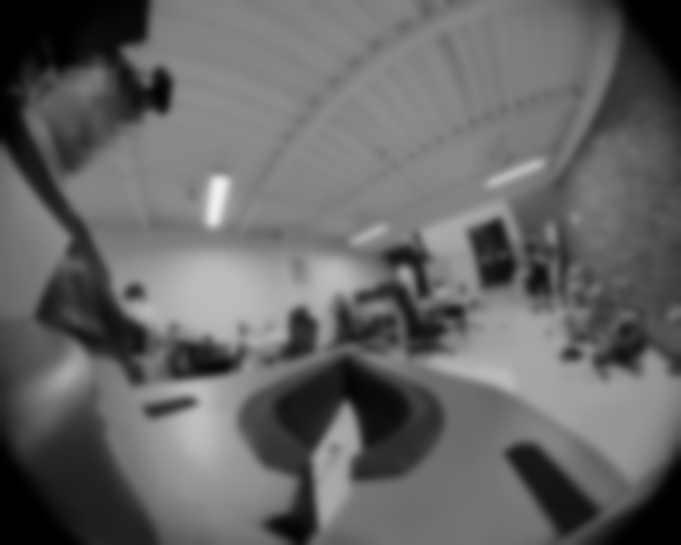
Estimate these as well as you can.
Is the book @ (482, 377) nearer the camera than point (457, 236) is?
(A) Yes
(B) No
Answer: (A)
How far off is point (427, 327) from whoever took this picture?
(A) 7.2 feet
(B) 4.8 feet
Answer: (A)
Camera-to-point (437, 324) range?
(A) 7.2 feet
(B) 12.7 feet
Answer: (A)
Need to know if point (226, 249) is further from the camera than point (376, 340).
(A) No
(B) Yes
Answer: (A)
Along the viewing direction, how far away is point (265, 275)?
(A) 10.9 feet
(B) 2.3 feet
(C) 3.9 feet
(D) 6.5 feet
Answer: (A)
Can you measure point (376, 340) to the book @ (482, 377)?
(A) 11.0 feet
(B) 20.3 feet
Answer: (A)
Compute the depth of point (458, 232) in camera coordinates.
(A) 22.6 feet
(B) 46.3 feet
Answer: (A)
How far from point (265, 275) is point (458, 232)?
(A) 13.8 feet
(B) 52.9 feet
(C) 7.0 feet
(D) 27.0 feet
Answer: (D)
